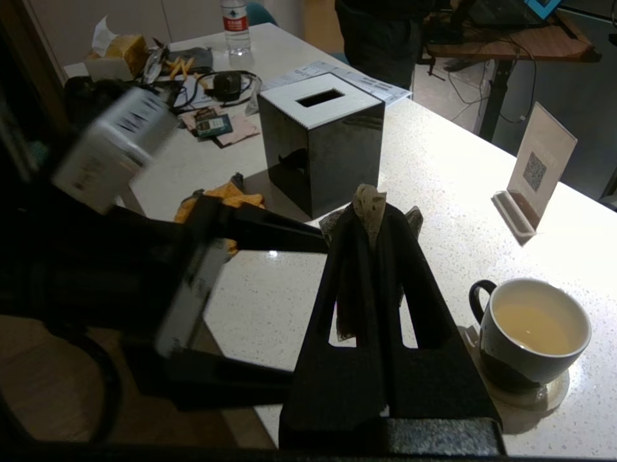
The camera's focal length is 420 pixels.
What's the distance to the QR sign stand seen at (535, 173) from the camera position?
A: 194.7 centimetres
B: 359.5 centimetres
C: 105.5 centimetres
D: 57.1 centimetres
D
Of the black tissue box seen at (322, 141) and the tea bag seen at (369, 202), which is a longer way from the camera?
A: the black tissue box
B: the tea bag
A
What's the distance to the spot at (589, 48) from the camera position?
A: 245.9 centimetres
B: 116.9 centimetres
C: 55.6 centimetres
B
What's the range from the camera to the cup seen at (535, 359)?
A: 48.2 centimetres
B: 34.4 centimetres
B
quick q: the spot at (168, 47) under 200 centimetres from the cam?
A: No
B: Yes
B
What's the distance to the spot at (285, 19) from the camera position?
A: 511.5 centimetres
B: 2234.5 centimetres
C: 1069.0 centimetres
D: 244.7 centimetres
D
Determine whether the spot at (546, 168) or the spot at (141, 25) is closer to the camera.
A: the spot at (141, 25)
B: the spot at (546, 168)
B
